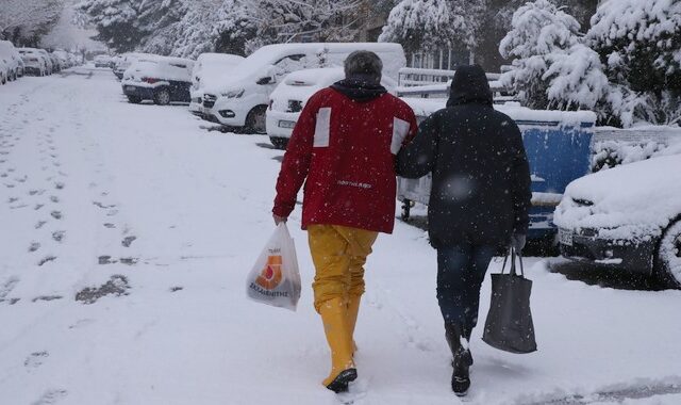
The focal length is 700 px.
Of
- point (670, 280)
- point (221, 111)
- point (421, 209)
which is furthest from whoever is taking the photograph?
point (221, 111)

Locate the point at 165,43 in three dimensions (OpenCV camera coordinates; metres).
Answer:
(-10.87, -9.88, 43.50)

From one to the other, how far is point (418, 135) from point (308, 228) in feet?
2.55

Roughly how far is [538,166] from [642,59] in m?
4.04

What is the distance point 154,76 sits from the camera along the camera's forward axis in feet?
80.7

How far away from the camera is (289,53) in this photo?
53.4ft

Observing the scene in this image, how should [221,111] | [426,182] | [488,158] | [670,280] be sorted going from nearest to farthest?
[488,158] < [670,280] < [426,182] < [221,111]

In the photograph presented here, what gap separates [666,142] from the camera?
771 centimetres

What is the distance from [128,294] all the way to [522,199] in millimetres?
3024

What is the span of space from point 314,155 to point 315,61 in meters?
12.9

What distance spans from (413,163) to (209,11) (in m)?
32.3

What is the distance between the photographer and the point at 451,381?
377 cm

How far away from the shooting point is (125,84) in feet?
80.3

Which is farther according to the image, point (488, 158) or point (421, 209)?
point (421, 209)

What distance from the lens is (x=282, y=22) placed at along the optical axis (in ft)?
89.4

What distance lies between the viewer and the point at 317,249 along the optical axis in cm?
376

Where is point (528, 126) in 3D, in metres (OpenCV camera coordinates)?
(1.77, -0.72, 6.61)

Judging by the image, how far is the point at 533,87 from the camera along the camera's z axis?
400 inches

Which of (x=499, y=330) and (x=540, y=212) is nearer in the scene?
(x=499, y=330)

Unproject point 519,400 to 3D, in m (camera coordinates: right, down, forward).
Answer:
(0.94, 1.04, 3.68)

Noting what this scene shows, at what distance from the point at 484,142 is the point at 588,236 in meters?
2.57

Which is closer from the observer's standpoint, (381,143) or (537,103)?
(381,143)

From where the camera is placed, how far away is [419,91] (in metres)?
9.78
